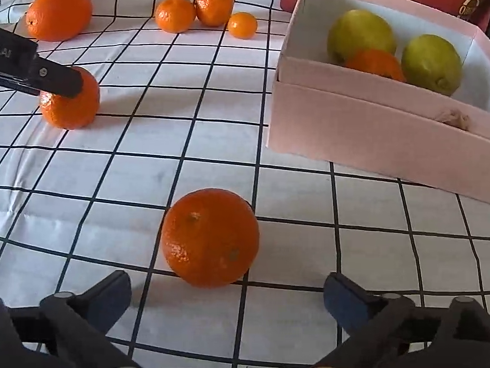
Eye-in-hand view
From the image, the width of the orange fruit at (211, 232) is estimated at 4 cm.
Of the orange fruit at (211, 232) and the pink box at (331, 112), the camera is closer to the orange fruit.
